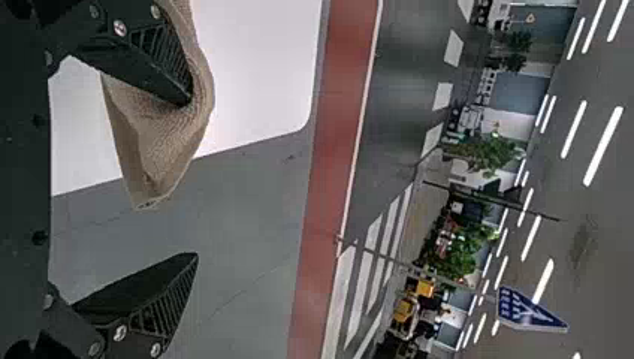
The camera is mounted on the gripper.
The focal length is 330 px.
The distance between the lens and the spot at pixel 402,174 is 5.4 m.
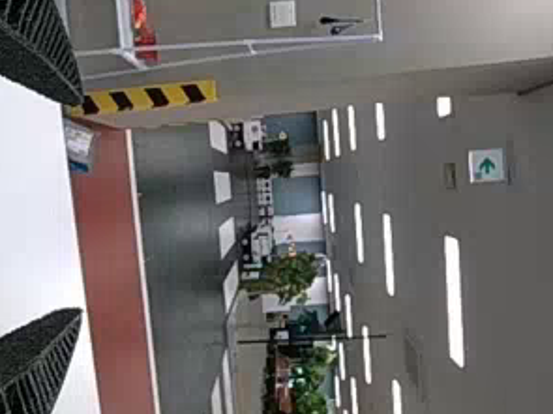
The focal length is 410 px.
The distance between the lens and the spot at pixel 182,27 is 2.0 m.
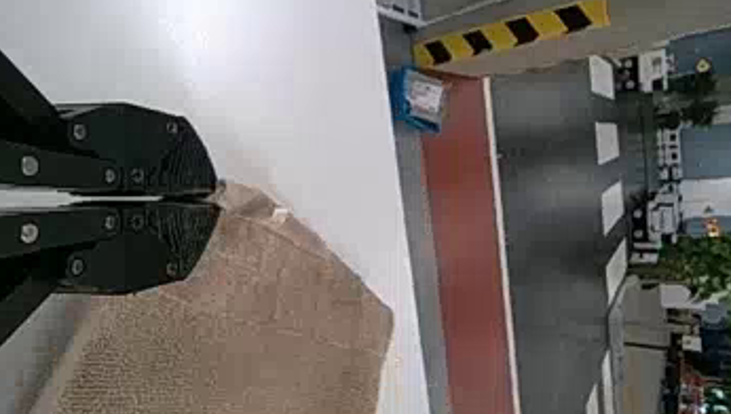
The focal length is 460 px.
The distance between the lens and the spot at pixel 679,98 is 11.5 m.
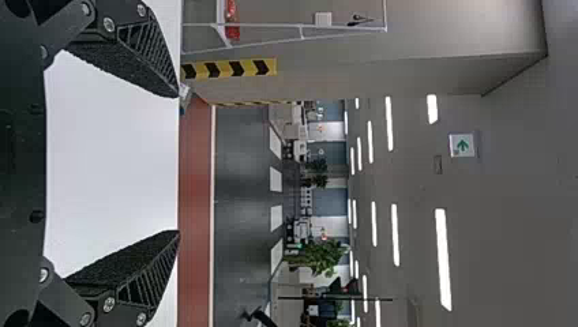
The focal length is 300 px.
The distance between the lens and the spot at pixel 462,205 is 3.3 m.
